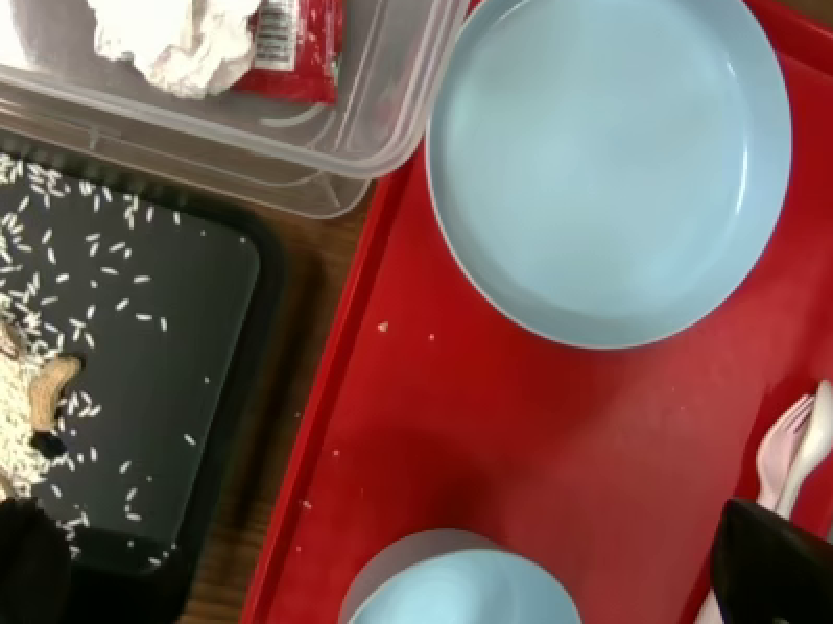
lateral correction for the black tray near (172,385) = Left
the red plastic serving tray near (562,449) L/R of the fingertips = Right
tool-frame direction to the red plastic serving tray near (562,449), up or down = Down
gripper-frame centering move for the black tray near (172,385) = Left by 3.8 inches and down by 3.8 inches
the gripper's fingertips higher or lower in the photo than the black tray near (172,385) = Lower
